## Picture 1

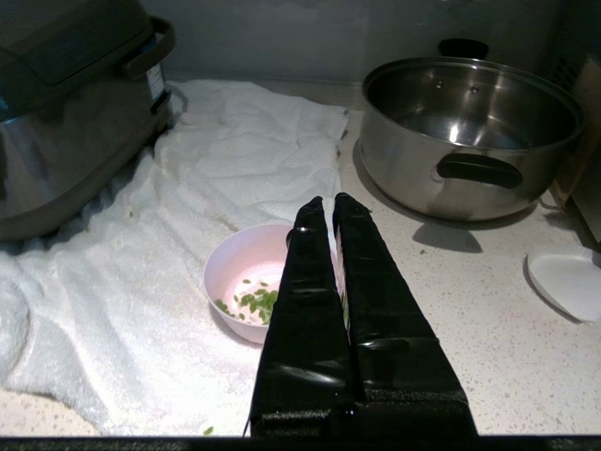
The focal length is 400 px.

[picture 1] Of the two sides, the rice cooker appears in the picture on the left.
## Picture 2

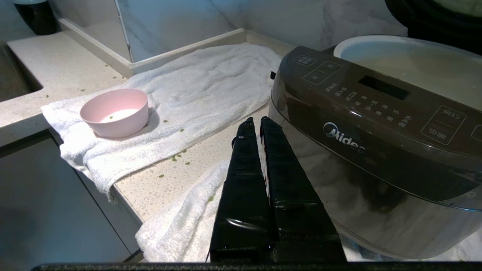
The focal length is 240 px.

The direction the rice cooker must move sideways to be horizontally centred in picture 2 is left.
